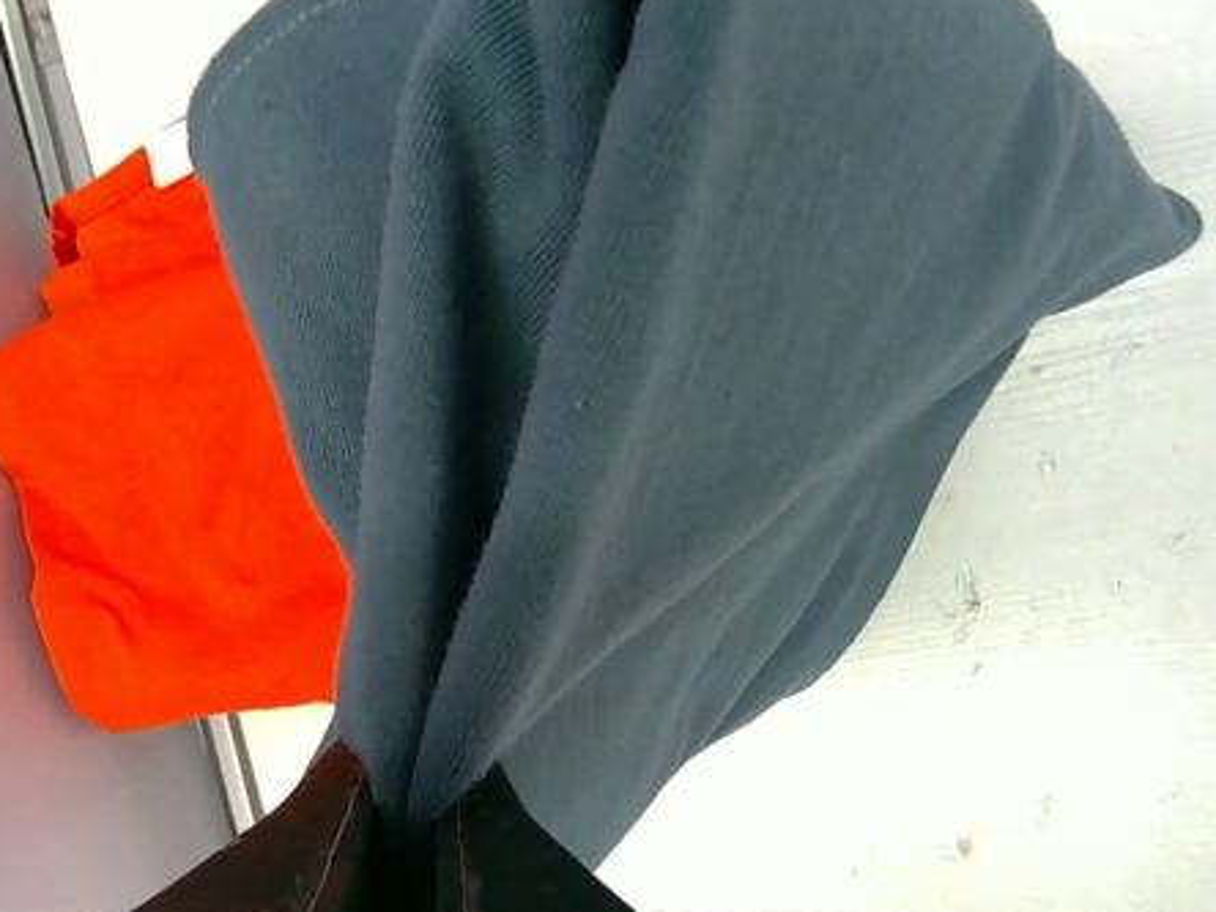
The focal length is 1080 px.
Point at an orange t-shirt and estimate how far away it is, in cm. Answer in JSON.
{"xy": [173, 494], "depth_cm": 40.9}
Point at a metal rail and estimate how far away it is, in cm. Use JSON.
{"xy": [23, 58], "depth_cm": 43.7}
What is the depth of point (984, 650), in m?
0.346
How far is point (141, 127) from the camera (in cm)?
40.9
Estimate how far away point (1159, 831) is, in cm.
34.0
